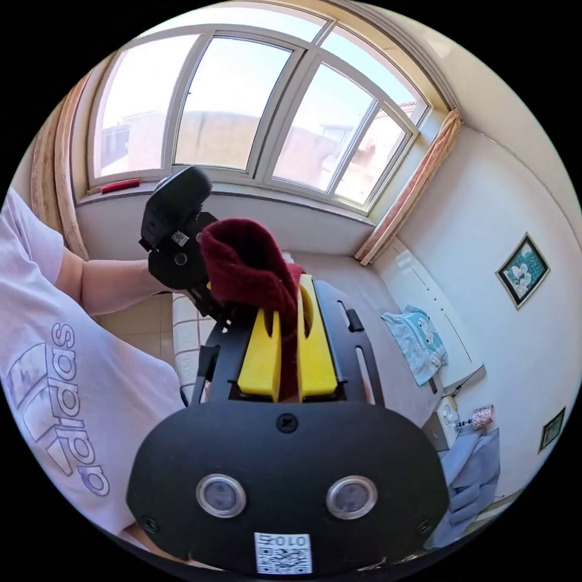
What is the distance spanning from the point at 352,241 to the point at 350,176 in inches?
27.84

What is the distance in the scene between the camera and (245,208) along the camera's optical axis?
1073 millimetres

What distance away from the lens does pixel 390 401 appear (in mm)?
1011

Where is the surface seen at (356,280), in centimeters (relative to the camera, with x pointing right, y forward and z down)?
(68.8, 173.8, -16.0)

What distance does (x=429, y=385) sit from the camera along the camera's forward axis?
1.224 metres

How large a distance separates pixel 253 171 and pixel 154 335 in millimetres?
1529

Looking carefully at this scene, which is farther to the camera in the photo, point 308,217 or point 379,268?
point 379,268

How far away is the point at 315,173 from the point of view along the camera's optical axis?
125.5cm

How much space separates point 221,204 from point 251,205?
0.207 meters

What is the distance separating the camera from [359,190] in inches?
61.96

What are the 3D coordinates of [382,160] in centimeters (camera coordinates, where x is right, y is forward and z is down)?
(98.1, 132.6, -145.5)

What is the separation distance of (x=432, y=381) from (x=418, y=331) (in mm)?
580

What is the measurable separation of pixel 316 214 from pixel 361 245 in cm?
85.8

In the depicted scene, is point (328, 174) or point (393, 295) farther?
point (393, 295)

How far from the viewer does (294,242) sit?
4.956 feet

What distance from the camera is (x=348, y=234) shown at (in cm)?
167.9

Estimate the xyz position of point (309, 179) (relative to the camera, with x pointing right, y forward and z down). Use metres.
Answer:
(0.154, 1.290, -1.023)

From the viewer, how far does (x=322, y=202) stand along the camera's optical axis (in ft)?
4.684

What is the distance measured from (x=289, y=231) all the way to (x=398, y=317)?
1374 millimetres

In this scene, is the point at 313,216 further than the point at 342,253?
No

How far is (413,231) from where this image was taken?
1.582 metres
